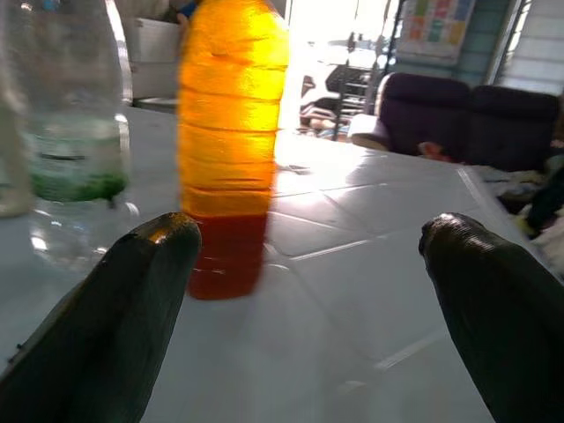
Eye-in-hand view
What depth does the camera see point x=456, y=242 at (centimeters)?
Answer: roughly 8.5 cm
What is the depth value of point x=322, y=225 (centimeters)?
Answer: roughly 33.2 cm
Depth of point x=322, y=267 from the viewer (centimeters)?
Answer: roughly 26.3 cm
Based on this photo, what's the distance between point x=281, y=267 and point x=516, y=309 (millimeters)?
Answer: roughly 198 mm
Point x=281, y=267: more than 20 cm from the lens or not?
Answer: yep
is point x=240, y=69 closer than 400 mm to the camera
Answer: yep
